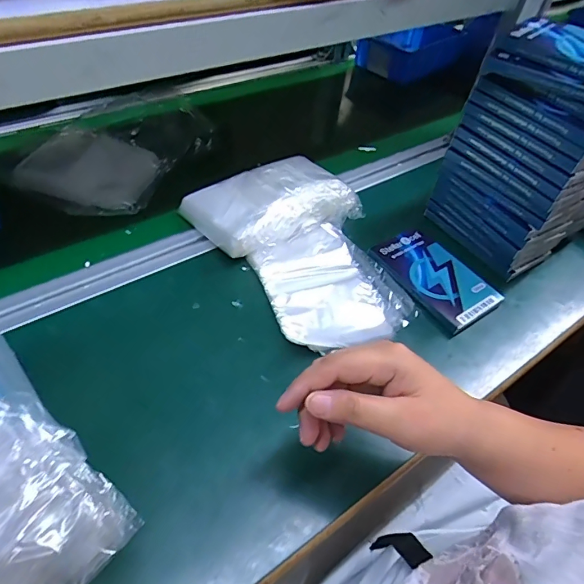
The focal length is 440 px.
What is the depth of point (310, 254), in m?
0.46
